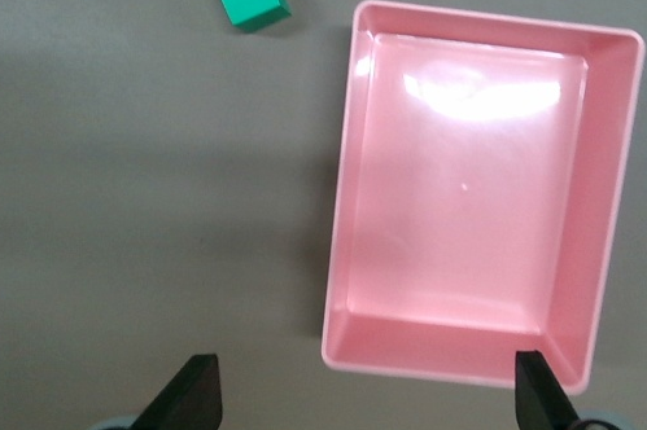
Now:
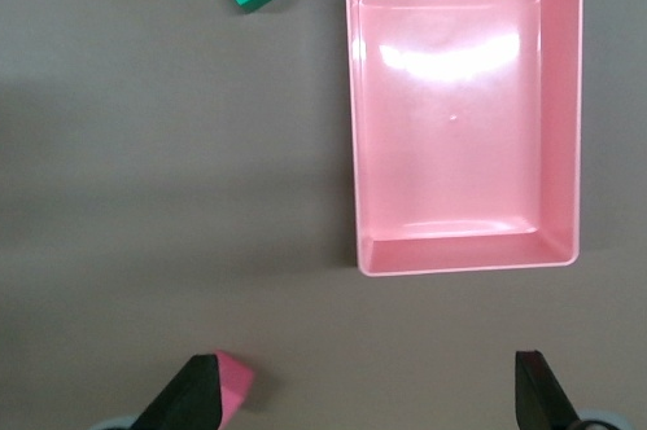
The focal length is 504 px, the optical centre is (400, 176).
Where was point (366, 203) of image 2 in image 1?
[347, 270]
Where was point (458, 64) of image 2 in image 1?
[479, 125]
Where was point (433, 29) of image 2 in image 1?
[456, 81]
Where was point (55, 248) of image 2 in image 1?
out of view
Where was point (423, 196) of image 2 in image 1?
[415, 271]
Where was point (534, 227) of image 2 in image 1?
[540, 330]
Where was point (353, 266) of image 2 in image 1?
[322, 338]
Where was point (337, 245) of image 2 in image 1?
[307, 311]
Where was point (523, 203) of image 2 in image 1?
[531, 298]
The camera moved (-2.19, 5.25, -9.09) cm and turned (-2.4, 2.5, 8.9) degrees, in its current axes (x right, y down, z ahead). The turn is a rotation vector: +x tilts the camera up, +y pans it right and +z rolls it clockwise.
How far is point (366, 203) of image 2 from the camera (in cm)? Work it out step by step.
Same point in image 1: (347, 270)
Lens distortion: small
With the camera's turn undone = (347, 270) rotated by (2.4, -2.5, -8.9) degrees = (339, 258)
Shift in y = 258 - 203 = 55 px
Pixels from centre = 258 - 176 = 82 px
Depth = (focal length * move down - pixels from centre * move ahead) / shift = (504 * 5.25 - 82 * (-9.09)) / 55 = (2646 - (-745.38)) / 55 = 3391.38 / 55 = 61.7 cm
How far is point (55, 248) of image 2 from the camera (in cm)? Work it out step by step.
Same point in image 1: out of view, so can't triangulate
Depth: about 61.4 cm
